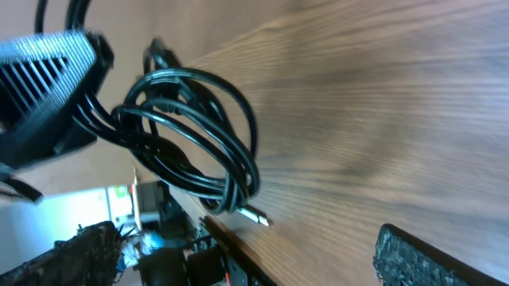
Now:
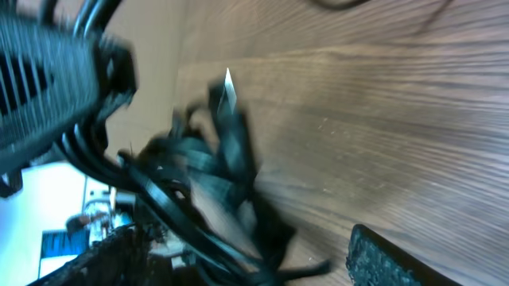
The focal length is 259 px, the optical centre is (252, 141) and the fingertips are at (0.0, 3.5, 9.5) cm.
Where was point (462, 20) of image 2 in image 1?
out of view
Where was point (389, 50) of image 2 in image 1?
[305, 14]
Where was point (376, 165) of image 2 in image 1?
[318, 118]
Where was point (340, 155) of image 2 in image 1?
[292, 117]
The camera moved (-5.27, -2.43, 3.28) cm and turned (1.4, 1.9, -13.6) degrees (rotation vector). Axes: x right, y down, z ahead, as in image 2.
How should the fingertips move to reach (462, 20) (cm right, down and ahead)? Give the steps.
Match in image 1: out of view, so can't triangulate
Estimated depth ≈ 19.3 cm
Right of the camera ≈ 15.9 cm
Down from the camera ≈ -9.2 cm
Offset = (right, down, depth) − fingertips = (15.9, -9.2, 19.3) − (0.0, 3.5, 9.5) = (15.9, -12.7, 9.8) cm
Between the fingers? no
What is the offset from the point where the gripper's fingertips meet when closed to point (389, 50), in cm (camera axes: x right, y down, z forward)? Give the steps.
Match in image 1: (305, 14)
Lens distortion: small
Without the rotation = (305, 14) rotated by (-1.4, -1.9, 13.6) degrees = (323, 37)
Parallax in x = 323 − 389 = -66 px
Pixels from centre = 323 − 252 = 71 px
Depth = (focal length × move right − pixels from centre × move ahead) ÷ parallax = (259 × (-5.27) − 71 × 3.28) ÷ (-66) = (-1364.93 − 232.88) ÷ (-66) = -1597.81 ÷ (-66) = 24.2 cm
Right of the camera ≈ 13.0 cm
Down from the camera ≈ -8.6 cm
Offset = (right, down, depth) − fingertips = (13.0, -8.6, 24.2) − (0.0, 3.5, 9.5) = (13.0, -12.1, 14.7) cm
Between the fingers? no
